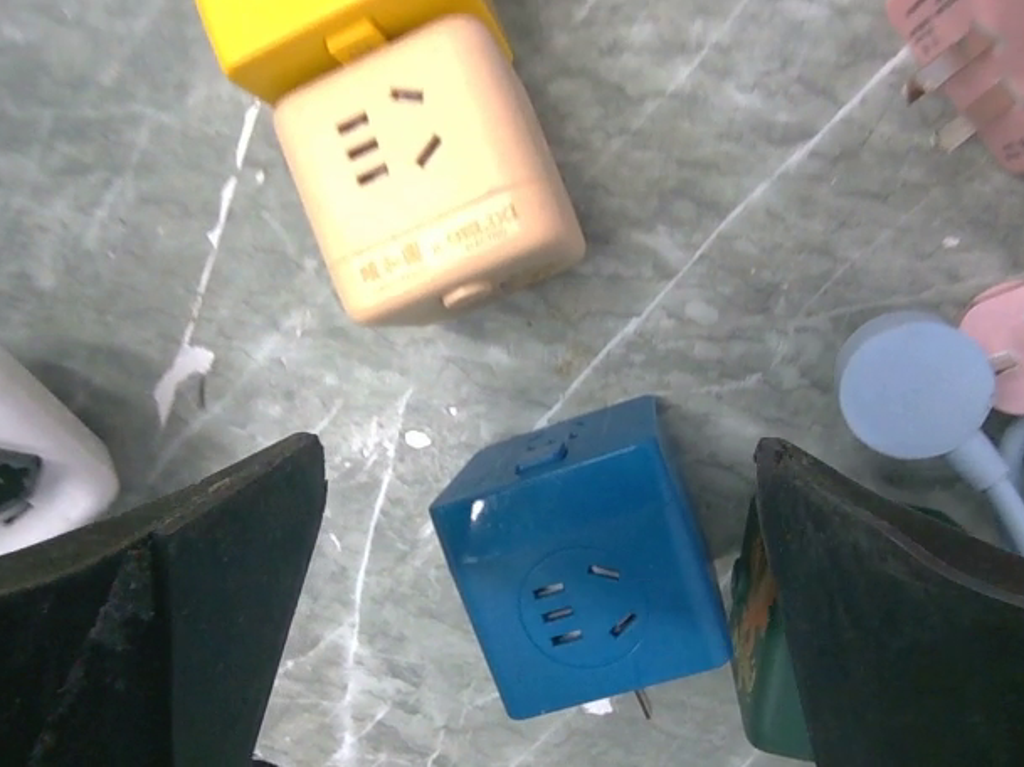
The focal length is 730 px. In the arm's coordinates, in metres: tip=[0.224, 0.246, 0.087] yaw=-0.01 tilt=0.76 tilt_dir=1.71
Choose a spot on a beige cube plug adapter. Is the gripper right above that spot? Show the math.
Beige cube plug adapter: pixel (434, 199)
Spot straight below the gripper: (584, 390)
Gap right in the image ≈ -0.026 m
Gap up in the image ≈ 0.053 m
Image right, in the arm's axes = (cos(yaw), sin(yaw)) = (cos(-0.01), sin(-0.01)) = (1.000, -0.010)
Image up, in the arm's axes = (-sin(yaw), cos(yaw)) = (0.010, 1.000)
Move = gap right × image right + gap up × image up = -0.026 × (1.000, -0.010) + 0.053 × (0.010, 1.000) = (-0.025, 0.053) m
New position = tip + move = (0.224, 0.246) + (-0.025, 0.053) = (0.199, 0.299) m
Distance to move = √((-0.025)² + 0.053²) = 0.059 m
Lined up (within 0.02 m)? 0.059 ≥ 0.02, so no
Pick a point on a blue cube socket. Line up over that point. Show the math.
Blue cube socket: pixel (564, 518)
Spot straight below the gripper: (584, 390)
Gap right in the image ≈ 0.003 m
Gap up in the image ≈ -0.021 m
Image right, in the arm's axes = (cos(yaw), sin(yaw)) = (cos(-0.01), sin(-0.01)) = (1.000, -0.010)
Image up, in the arm's axes = (-sin(yaw), cos(yaw)) = (0.010, 1.000)
Move = gap right × image right + gap up × image up = 0.003 × (1.000, -0.010) + (-0.021) × (0.010, 1.000) = (0.003, -0.021) m
New position = tip + move = (0.224, 0.246) + (0.003, -0.021) = (0.227, 0.225) m
Distance to move = √(0.003² + (-0.021)²) = 0.021 m
Lined up before moving (within 0.02 m)? 0.021 ≥ 0.02, so no
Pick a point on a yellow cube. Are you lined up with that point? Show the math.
Yellow cube: pixel (296, 14)
Spot straight below the gripper: (584, 390)
Gap right in the image ≈ -0.054 m
Gap up in the image ≈ 0.091 m
Image right, in the arm's axes = (cos(yaw), sin(yaw)) = (cos(-0.01), sin(-0.01)) = (1.000, -0.010)
Image up, in the arm's axes = (-sin(yaw), cos(yaw)) = (0.010, 1.000)
Move = gap right × image right + gap up × image up = -0.054 × (1.000, -0.010) + 0.091 × (0.010, 1.000) = (-0.053, 0.092) m
New position = tip + move = (0.224, 0.246) + (-0.053, 0.092) = (0.171, 0.338) m
Distance to move = √((-0.053)² + 0.092²) = 0.106 m
Lined up (within 0.02 m)? 0.106 ≥ 0.02, so no
